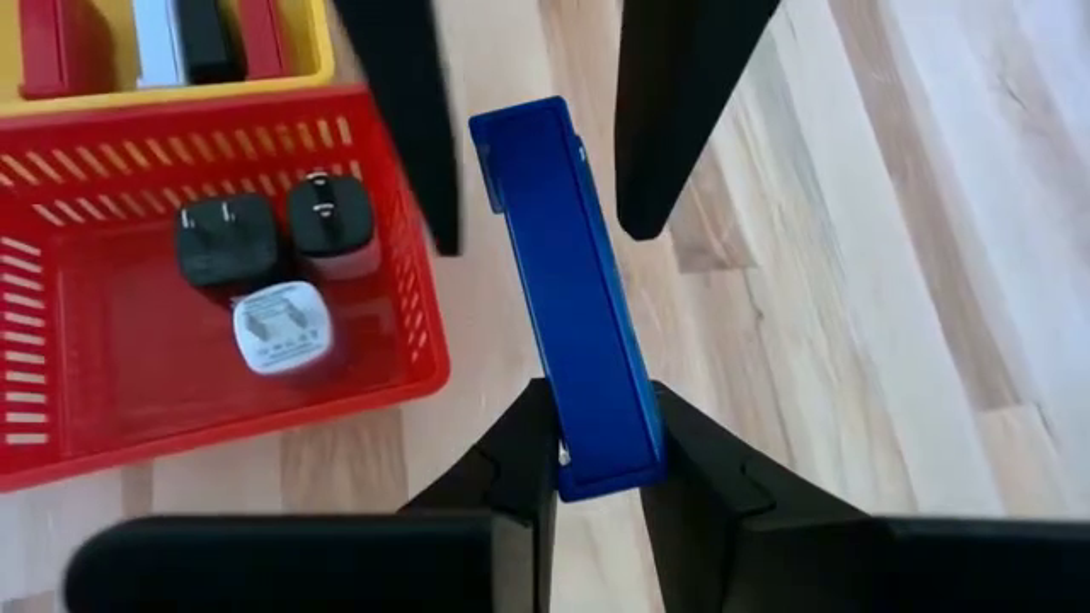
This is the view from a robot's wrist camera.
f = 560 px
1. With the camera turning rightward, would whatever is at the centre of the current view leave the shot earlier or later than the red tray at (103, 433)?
Later
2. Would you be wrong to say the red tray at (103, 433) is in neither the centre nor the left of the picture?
Yes
